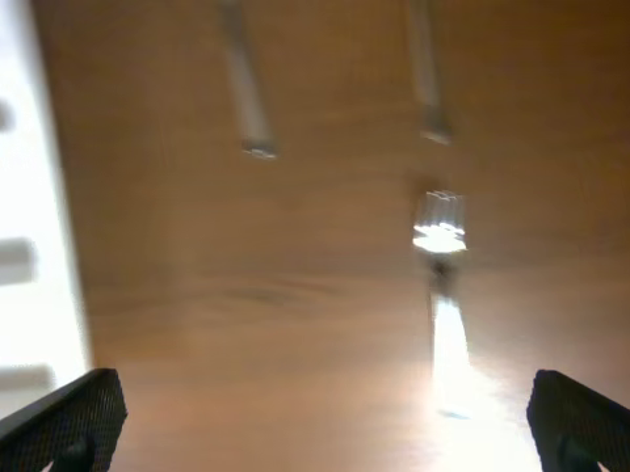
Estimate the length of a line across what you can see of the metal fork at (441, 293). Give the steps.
True size ~ 18.3 cm
Edge pixels: (437, 191), (447, 414)
Apparent size = sqrt((447 - 437)**2 + (414 - 191)**2) = 223 px
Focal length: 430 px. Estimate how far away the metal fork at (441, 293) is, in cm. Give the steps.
Depth = focal length * true size / apparent size = 430 * 18.3 / 223 = 35.3 cm
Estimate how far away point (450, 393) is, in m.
0.348
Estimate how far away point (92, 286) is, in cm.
33.8
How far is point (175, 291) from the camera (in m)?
0.338
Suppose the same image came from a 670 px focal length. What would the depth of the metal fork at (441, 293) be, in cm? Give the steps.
Depth = focal length * true size / apparent size = 670 * 18.3 / 223 = 55.0 cm
